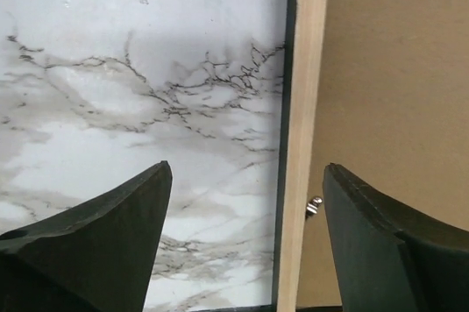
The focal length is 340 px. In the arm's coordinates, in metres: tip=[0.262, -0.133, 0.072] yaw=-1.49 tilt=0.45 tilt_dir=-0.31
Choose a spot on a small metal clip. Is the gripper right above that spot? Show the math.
Small metal clip: pixel (315, 203)
Going straight down, the gripper lands at: (234, 115)
Gap right in the picture ≈ 0.051 m
Gap up in the picture ≈ -0.065 m
Picture right, in the arm's axes = (cos(yaw), sin(yaw)) = (cos(-1.49), sin(-1.49)) = (0.081, -0.997)
Picture up, in the arm's axes = (-sin(yaw), cos(yaw)) = (0.997, 0.081)
Move = gap right · picture right + gap up · picture up = 0.051 · (0.081, -0.997) + (-0.065) · (0.997, 0.081) = (-0.061, -0.056) m
Target = tip + move = (0.262, -0.133) + (-0.061, -0.056) = (0.201, -0.189) m
Length of the move = √((-0.061)² + (-0.056)²) = 0.083 m
Lined up (within 0.02 m)? 0.083 ≥ 0.02, so no
